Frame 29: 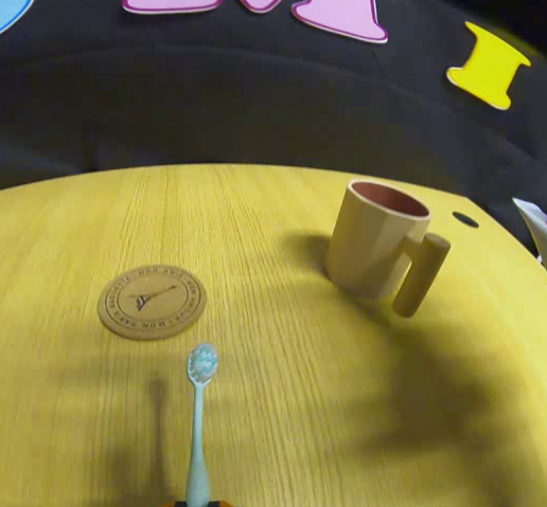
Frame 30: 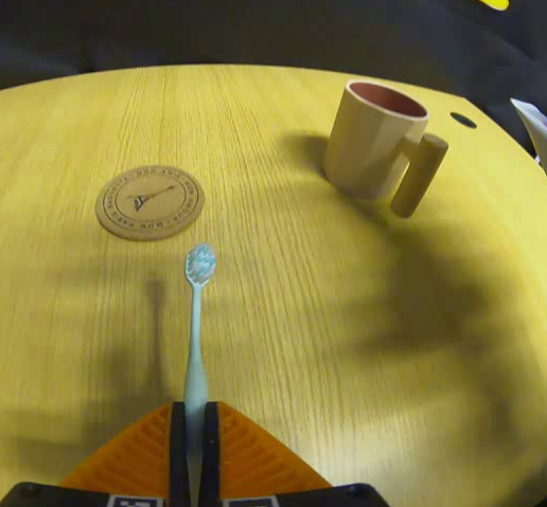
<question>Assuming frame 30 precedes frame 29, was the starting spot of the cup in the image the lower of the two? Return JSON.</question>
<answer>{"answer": "no"}</answer>
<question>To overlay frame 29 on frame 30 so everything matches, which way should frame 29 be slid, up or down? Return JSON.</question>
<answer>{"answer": "up"}</answer>
